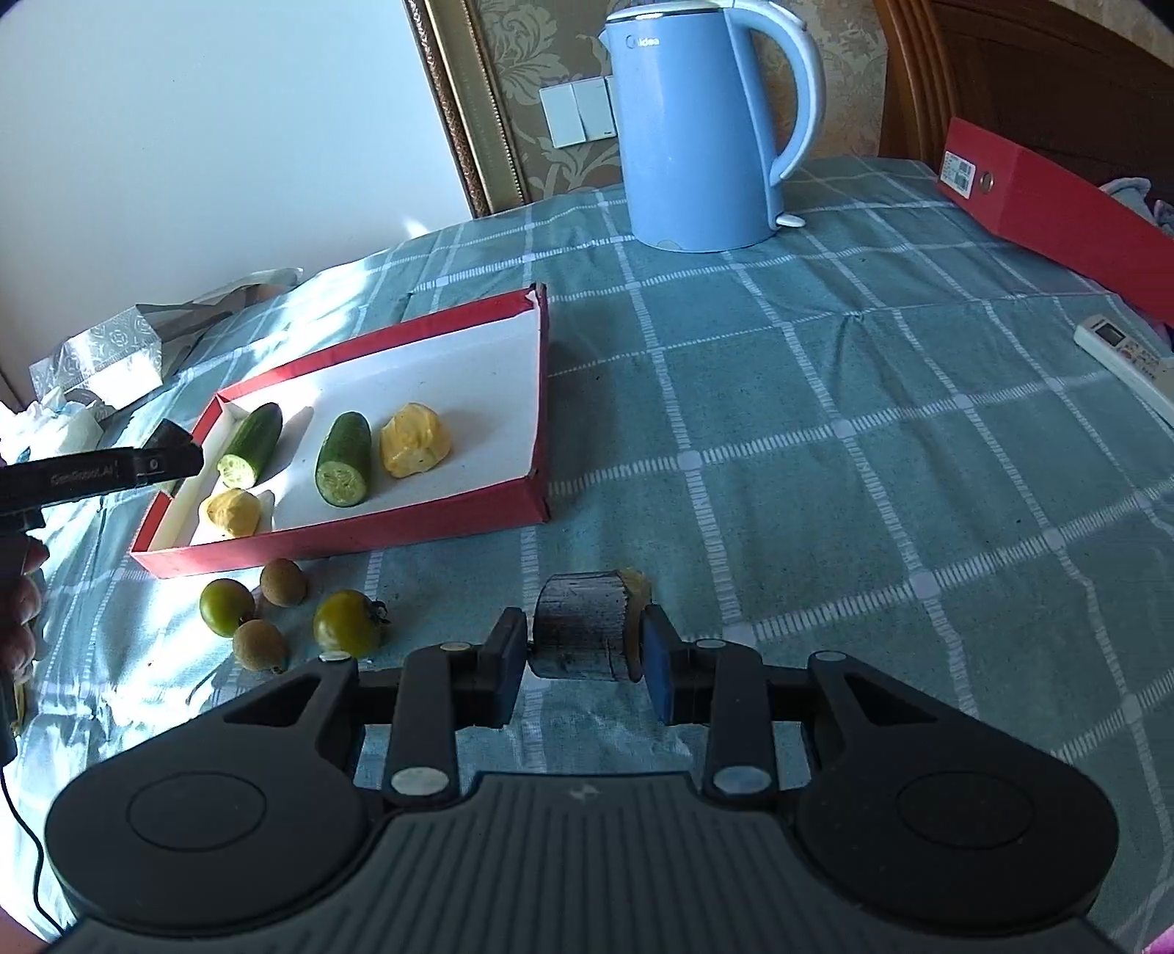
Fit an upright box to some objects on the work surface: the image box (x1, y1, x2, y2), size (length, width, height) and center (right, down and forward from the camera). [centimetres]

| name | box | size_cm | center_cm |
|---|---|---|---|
| green tomato | [313, 589, 388, 658] | [3.2, 2.5, 2.8] | [-11.3, 7.3, 24.0] |

